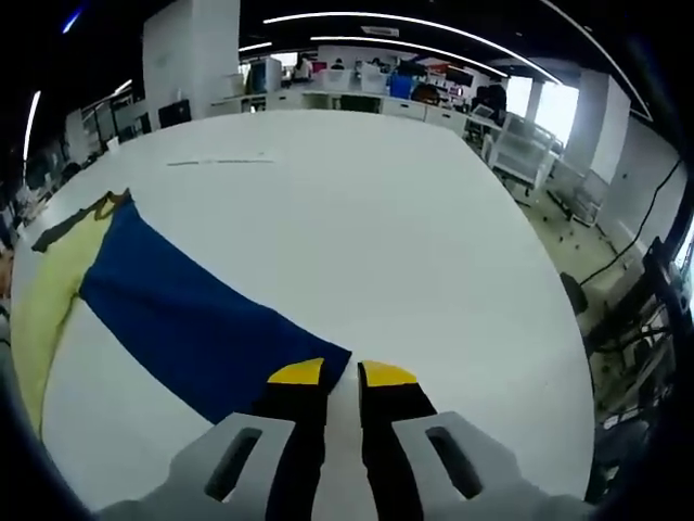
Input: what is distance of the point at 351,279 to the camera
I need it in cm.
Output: Around 18.2 cm
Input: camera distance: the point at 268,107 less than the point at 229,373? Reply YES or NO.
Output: NO
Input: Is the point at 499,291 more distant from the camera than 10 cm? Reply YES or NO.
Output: YES
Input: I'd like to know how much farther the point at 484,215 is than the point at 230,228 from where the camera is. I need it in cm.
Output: Around 4.7 cm
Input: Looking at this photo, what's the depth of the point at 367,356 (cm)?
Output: Around 13.7 cm
